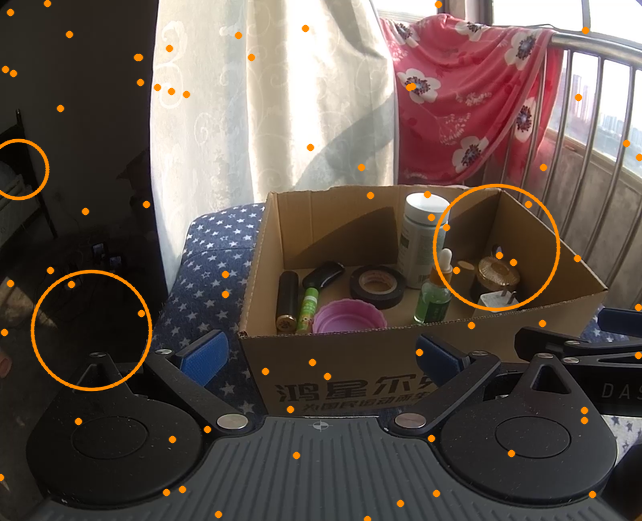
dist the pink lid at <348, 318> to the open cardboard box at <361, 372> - 12.5 centimetres
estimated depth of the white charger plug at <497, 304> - 25.7 centimetres
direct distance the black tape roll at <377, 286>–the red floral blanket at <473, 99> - 108.9 centimetres
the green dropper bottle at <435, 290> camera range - 25.8 centimetres
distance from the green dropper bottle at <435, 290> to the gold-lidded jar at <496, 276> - 9.9 centimetres
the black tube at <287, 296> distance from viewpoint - 31.3 centimetres
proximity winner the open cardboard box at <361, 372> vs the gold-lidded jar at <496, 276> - the open cardboard box
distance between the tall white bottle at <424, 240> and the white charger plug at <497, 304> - 10.1 centimetres
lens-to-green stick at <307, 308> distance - 30.5 centimetres
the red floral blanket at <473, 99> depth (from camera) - 97.7 centimetres
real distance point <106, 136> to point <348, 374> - 182.3 centimetres
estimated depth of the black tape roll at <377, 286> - 34.4 centimetres
